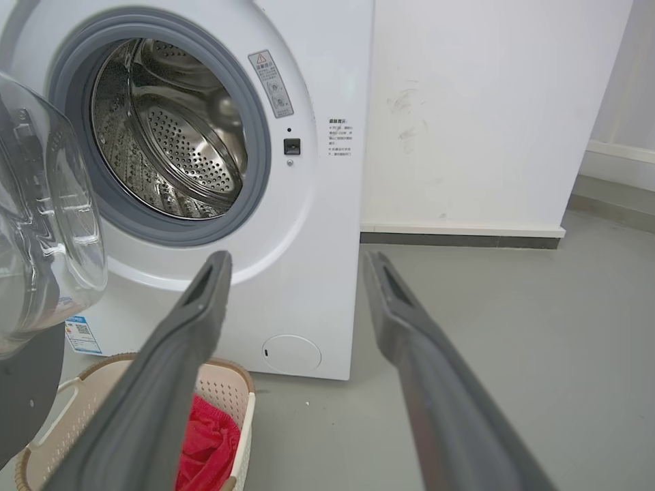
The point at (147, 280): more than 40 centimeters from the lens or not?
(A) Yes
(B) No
A
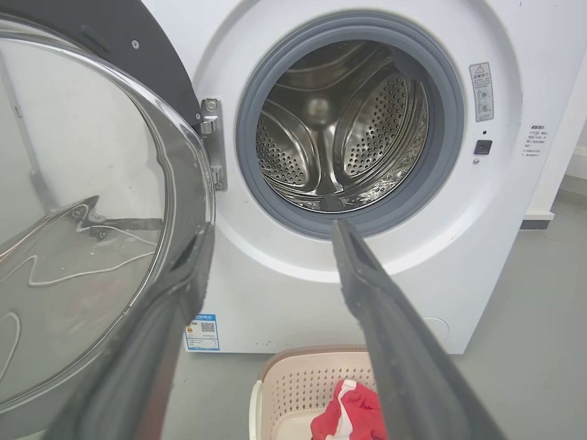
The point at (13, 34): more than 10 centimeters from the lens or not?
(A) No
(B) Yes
B
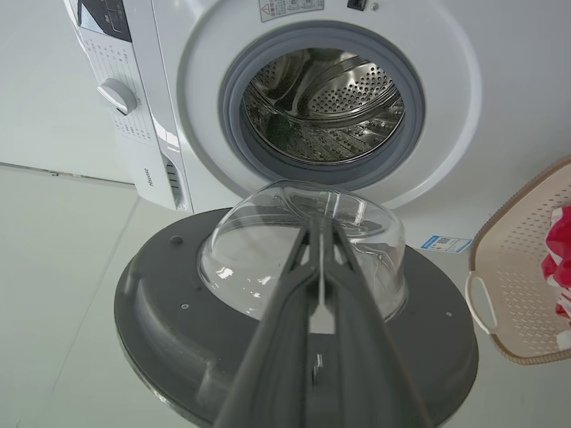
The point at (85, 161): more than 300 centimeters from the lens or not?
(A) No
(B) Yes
A
